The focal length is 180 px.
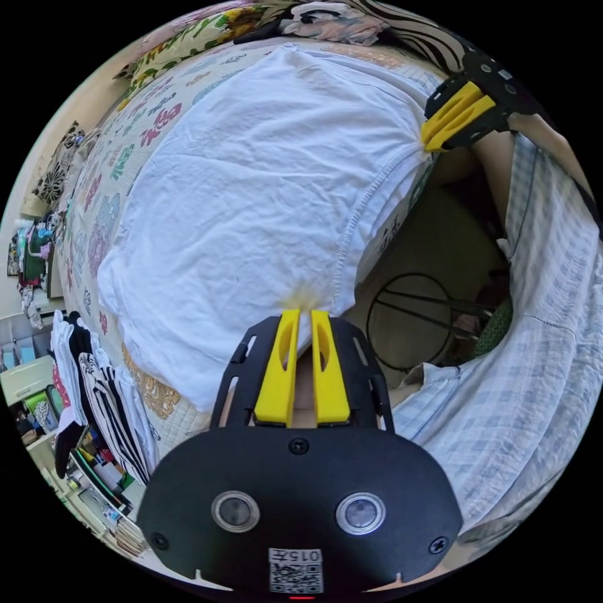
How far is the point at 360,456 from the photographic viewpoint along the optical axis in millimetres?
41

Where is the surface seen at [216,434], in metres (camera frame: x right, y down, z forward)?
(-0.029, 0.043, 0.046)

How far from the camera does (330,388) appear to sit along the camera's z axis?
71mm

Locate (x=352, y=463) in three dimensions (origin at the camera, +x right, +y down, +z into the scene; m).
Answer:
(0.015, 0.047, 0.040)

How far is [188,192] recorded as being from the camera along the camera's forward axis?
148 millimetres

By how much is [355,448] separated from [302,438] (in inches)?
0.68

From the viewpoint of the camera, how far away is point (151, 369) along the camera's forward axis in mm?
182

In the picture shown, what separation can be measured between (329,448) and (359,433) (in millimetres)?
11

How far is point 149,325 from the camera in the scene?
0.565 ft

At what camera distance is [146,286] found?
16.4cm

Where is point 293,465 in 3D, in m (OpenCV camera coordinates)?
(-0.003, 0.047, 0.040)

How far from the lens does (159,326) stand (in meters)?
0.17

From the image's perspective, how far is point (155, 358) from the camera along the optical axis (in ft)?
0.58

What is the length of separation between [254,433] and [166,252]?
21.2cm

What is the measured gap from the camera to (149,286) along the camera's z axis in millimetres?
165

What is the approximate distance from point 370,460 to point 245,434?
0.133ft
